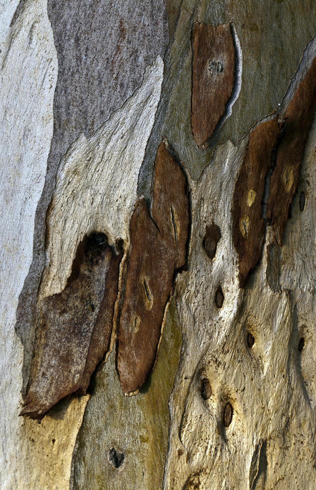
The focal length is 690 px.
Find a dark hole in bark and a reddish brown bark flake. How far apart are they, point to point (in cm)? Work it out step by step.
Dark hole in bark: at (211, 240), depth: about 55.5 cm
Reddish brown bark flake: at (151, 271), depth: about 53.9 cm
Offset across the image: about 5.4 cm
Depth offset = 55.5 - 53.9 = 1.6 cm
Straight-line distance = sqrt(offset across the image^2 + depth offset^2) = sqrt(5.4^2 + 1.6^2) = 5.6 cm
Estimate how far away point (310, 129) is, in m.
0.58
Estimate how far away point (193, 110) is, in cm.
54.5
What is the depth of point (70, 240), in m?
0.54
